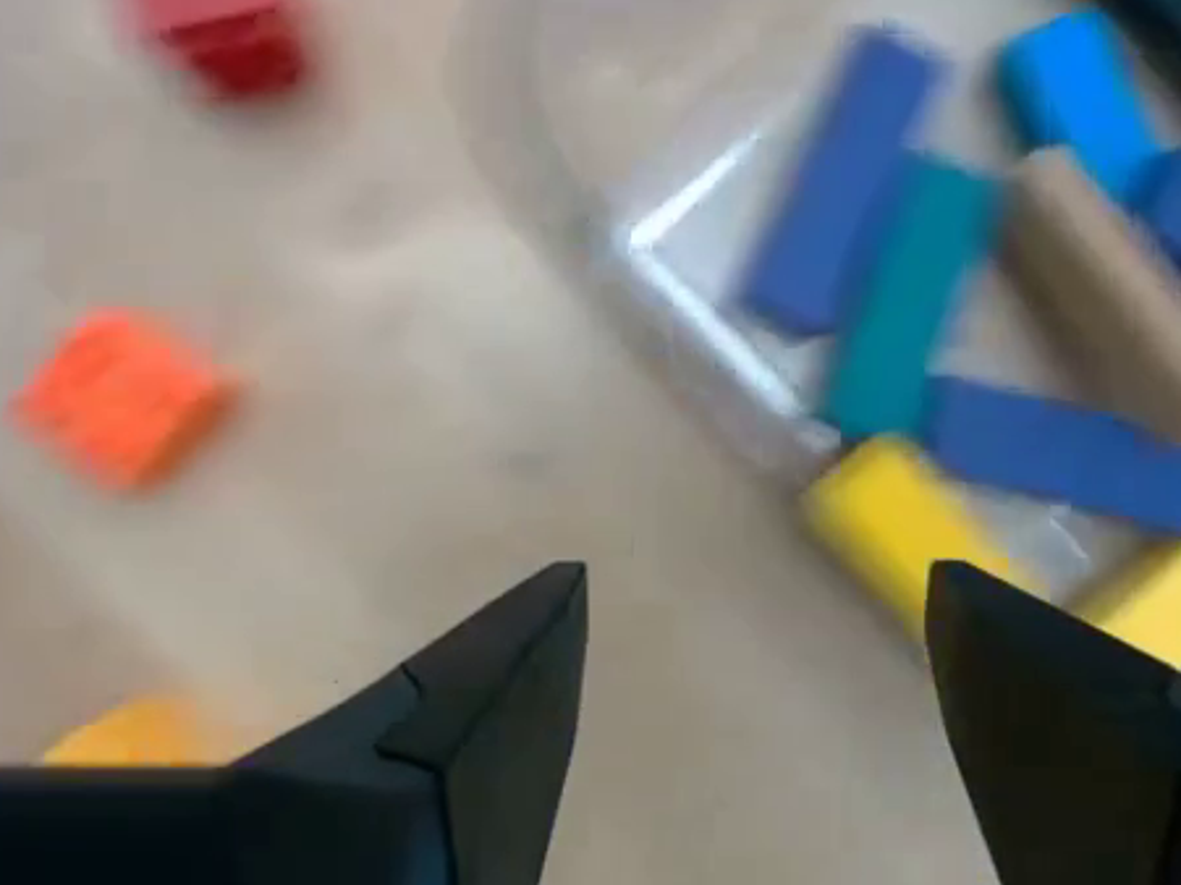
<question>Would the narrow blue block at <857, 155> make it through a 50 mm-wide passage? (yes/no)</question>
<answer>Yes.</answer>
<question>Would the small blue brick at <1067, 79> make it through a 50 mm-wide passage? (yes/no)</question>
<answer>Yes.</answer>
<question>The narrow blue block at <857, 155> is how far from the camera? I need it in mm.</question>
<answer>208</answer>
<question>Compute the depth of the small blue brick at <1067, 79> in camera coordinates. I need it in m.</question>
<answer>0.212</answer>
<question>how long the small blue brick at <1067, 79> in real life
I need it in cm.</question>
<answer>4.7</answer>
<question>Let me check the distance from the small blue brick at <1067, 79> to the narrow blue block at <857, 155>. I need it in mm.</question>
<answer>58</answer>
